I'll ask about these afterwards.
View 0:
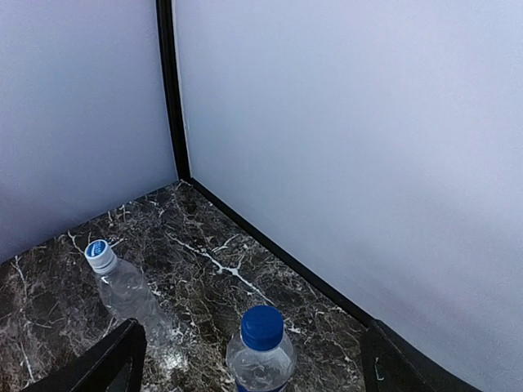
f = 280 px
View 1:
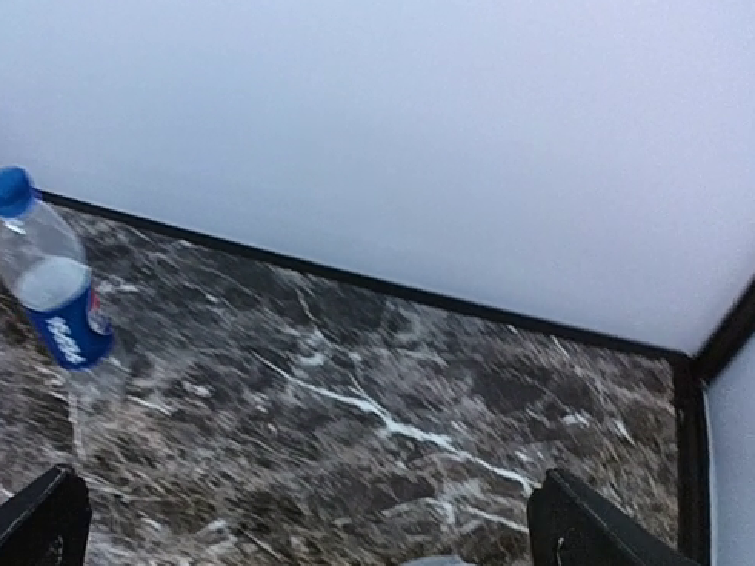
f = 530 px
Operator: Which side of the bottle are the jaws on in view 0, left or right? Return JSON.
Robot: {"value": "right"}
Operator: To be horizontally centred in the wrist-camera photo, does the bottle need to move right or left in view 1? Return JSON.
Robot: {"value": "right"}
